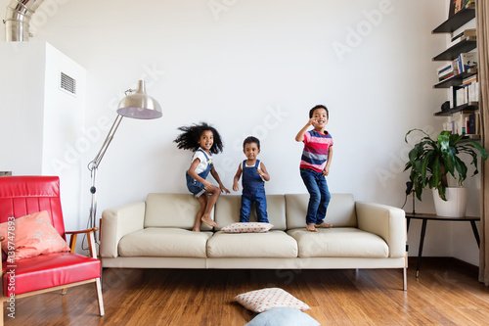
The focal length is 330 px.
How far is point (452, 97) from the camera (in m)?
3.248
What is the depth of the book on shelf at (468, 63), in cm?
309.4
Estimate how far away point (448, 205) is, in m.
2.986
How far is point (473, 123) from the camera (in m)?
3.012
